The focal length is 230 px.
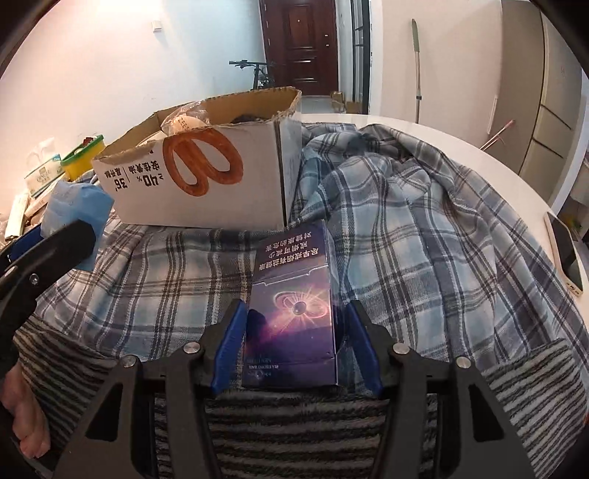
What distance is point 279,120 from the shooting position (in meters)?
0.121

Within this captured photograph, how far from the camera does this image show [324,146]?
0.250m

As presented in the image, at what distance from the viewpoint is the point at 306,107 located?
285.4 cm

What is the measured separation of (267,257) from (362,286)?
6.7 cm

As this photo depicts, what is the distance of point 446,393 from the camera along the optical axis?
53 mm

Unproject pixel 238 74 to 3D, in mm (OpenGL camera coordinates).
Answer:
(-607, 1895, -1916)

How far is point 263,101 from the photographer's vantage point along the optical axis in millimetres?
215

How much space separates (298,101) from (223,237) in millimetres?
131

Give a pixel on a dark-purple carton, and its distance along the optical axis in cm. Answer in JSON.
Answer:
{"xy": [292, 306], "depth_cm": 11.3}

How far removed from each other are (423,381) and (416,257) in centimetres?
11.4

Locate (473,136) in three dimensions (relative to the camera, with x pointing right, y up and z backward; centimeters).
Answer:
(134.7, 81.9, -114.6)

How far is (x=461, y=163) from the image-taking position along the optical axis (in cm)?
27.7

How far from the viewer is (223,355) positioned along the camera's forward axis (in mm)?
79

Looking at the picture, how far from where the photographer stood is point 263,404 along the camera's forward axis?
0.279 feet

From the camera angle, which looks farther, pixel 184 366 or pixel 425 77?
pixel 425 77

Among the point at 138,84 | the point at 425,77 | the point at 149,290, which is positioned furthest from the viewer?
the point at 425,77

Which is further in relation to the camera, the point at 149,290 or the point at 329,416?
the point at 149,290
